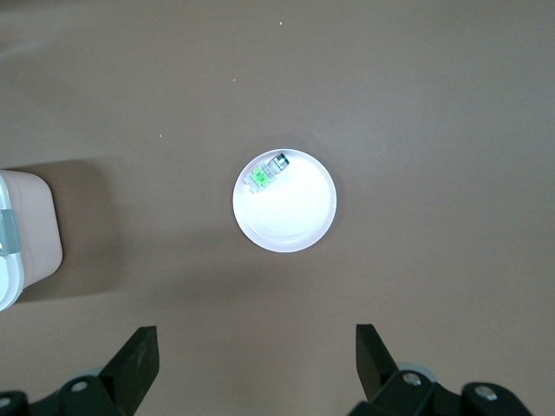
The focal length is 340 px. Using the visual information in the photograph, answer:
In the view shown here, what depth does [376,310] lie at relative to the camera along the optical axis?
62.6 cm

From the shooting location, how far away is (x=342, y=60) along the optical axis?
23.30 inches

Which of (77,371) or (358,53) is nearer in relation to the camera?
(358,53)

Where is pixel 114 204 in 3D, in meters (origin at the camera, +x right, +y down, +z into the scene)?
(-0.310, -0.008, 0.628)

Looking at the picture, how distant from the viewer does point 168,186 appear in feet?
2.040

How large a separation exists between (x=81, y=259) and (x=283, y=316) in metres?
0.400

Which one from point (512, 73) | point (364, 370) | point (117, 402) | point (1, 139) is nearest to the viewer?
point (117, 402)

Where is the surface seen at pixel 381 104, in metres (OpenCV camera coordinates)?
(0.182, -0.187, 0.595)

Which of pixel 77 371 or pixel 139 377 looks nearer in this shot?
pixel 139 377

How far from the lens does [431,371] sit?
24.84 inches

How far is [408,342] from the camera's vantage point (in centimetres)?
62.8

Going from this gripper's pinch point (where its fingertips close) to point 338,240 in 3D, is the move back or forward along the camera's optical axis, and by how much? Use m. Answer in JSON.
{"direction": "forward", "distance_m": 0.454}

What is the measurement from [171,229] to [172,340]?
0.711 ft

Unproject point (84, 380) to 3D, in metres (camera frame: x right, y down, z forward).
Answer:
(-0.062, 0.054, 0.105)

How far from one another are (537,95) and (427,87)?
192mm

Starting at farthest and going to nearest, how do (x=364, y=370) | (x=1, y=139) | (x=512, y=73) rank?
(x=1, y=139)
(x=512, y=73)
(x=364, y=370)

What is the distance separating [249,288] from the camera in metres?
0.632

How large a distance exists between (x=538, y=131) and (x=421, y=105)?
0.212 m

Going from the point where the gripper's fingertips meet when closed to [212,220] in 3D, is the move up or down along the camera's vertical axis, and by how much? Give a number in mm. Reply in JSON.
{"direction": "up", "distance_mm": 39}

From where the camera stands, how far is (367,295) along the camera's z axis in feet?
2.048

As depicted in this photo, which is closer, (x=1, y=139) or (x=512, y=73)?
(x=512, y=73)

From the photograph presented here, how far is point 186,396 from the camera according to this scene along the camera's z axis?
2.145 ft

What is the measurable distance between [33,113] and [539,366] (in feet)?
3.466

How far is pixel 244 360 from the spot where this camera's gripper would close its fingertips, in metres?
0.535

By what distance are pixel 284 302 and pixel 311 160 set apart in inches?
10.53

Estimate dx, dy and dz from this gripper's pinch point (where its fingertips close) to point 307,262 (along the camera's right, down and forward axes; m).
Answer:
(0.062, 0.038, 0.460)

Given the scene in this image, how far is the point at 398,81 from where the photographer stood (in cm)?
59.1
